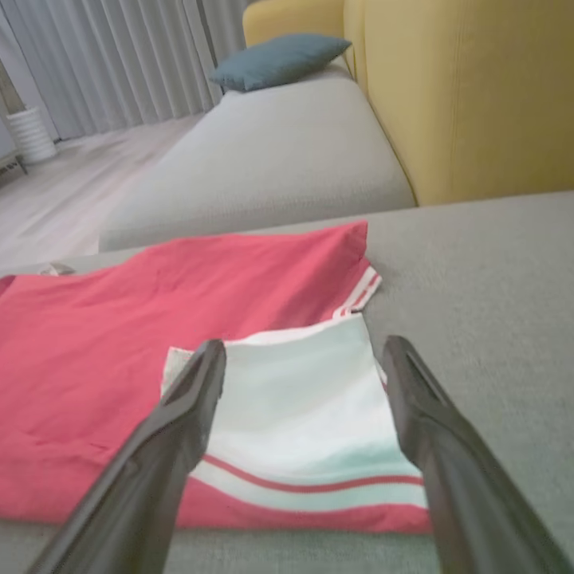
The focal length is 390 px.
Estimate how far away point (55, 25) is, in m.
3.170
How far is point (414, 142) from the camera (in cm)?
62.6
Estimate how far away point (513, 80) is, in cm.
45.0
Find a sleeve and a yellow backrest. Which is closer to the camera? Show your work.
Sleeve: pixel (299, 414), depth ≈ 22.2 cm
Yellow backrest: pixel (520, 88), depth ≈ 45.3 cm
Compare the depths: 22.2 < 45.3
Closer to the camera: sleeve
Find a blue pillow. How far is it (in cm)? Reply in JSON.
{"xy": [273, 60], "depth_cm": 150.5}
